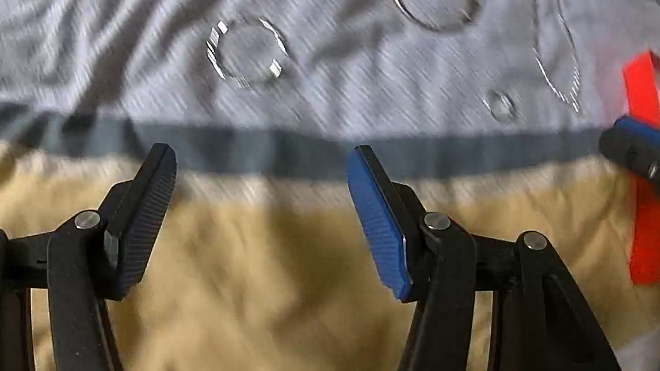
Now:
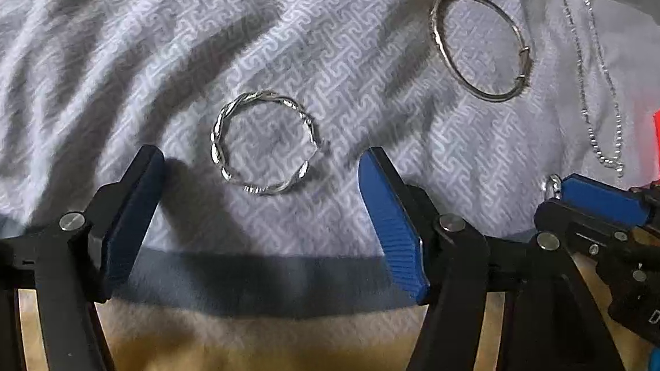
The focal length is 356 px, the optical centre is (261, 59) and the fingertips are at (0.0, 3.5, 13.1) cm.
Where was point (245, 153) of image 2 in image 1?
[234, 58]
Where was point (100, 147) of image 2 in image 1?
[129, 56]
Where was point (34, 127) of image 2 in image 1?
[80, 46]
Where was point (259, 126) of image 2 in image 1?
[245, 40]
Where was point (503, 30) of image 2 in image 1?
out of view
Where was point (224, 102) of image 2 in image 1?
[220, 24]
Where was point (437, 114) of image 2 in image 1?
[383, 36]
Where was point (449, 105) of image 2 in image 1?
[395, 31]
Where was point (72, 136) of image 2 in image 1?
[110, 48]
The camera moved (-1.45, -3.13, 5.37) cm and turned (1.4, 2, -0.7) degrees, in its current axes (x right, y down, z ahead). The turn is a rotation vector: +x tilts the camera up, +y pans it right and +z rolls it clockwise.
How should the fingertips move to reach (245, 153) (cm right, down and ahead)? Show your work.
In image 1: (234, 58)
Lens distortion: small
With the camera's turn undone = (234, 58) rotated by (-1.4, -2, 0.7) degrees = (221, 66)
Shift in y = 66 - 153 = -87 px
Pixels from centre = 66 - 59 = 7 px
Depth = (focal length * move down - pixels from centre * move ahead) / shift = (356 * (-3.13) - 7 * 5.37) / (-87) = (-1114.28 - 37.59) / (-87) = -1151.87 / (-87) = 13.2 cm
Right of the camera = (x - centre x) * depth / focal length = (245 - 261) * 13.2 / 356 = -0.6 cm
Down from the camera = (y - centre y) * depth / focal length = (153 - 59) * 13.2 / 356 = 3.5 cm
From the fingertips = (right, down, depth) - fingertips = (-0.6, 3.5, 13.2) - (0.0, 3.5, 13.1) = (-0.6, 0.0, 0.1) cm
Would the fingertips close on that exact spot? yes
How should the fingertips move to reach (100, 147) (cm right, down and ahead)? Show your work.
In image 1: (129, 56)
Lens distortion: too large to triangulate
Estimated depth: about 11.7 cm
Right of the camera: about -5.8 cm
Down from the camera: about 3.2 cm
From the fingertips = (right, down, depth) - fingertips = (-5.8, 3.2, 11.7) - (0.0, 3.5, 13.1) = (-5.8, -0.3, -1.4) cm
Would the fingertips close on that exact spot? no
